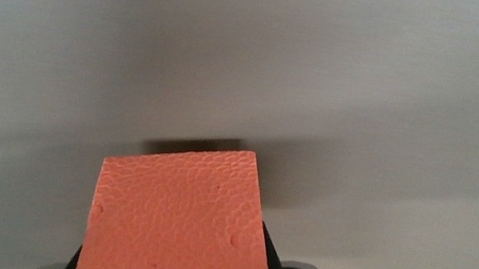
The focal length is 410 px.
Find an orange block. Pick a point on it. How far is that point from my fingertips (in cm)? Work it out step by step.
Where the fingertips would meet: at (181, 240), depth ≈ 16.4 cm
Orange block: at (171, 268), depth ≈ 11.5 cm
Forward = object depth − fingertip depth = 11.5 − 16.4 = -4.9 cm
Right of the fingertips ≈ 0.0 cm
Down from the fingertips ≈ -1.0 cm
Distance = √(forward² + right² + down²) = √((-4.9)² + 0.0² + (-1.0)²) = 5.0 cm
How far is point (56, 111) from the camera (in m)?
0.172
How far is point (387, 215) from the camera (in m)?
0.177
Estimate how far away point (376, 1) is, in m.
0.141
